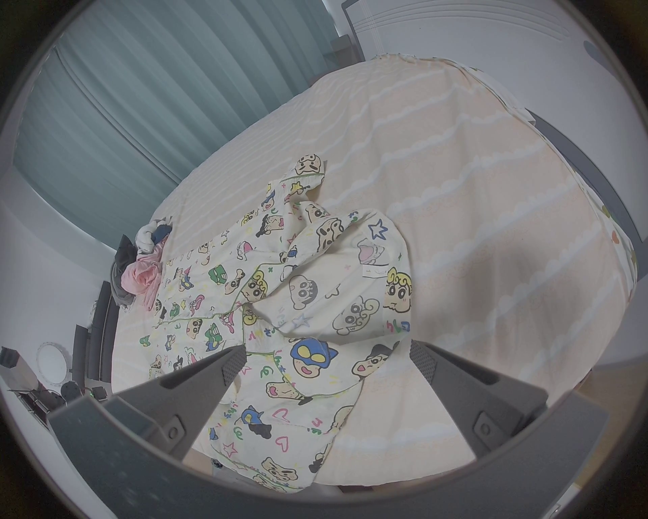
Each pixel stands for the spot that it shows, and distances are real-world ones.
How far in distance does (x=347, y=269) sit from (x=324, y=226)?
6.2cm

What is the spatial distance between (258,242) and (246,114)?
1386 mm

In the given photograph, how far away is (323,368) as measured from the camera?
14.9cm

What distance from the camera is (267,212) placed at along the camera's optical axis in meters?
0.30

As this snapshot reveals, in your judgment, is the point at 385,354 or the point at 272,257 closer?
the point at 385,354

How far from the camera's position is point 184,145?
1.02 metres

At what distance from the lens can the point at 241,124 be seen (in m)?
1.07

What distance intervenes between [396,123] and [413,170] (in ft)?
0.33

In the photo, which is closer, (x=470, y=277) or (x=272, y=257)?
(x=470, y=277)

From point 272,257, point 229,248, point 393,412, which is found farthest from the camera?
point 229,248

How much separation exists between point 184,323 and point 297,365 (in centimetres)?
29.4

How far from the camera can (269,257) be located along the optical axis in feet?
0.83

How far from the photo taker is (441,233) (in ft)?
0.55

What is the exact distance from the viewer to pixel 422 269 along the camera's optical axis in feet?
0.55

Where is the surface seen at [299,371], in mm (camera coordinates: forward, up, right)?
(159, -114, -25)

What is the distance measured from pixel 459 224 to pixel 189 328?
1.529ft

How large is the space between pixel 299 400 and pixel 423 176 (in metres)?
0.30

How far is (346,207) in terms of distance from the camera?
0.24 meters

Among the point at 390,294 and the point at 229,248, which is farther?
the point at 229,248

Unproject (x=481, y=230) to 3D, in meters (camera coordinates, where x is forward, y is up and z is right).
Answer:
(0.138, 0.029, 0.160)

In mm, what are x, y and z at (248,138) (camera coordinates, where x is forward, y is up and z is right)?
(725, 603, -375)

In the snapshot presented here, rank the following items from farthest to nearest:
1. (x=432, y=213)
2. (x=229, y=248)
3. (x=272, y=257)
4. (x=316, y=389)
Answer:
(x=229, y=248)
(x=272, y=257)
(x=432, y=213)
(x=316, y=389)

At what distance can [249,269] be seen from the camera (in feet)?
0.88
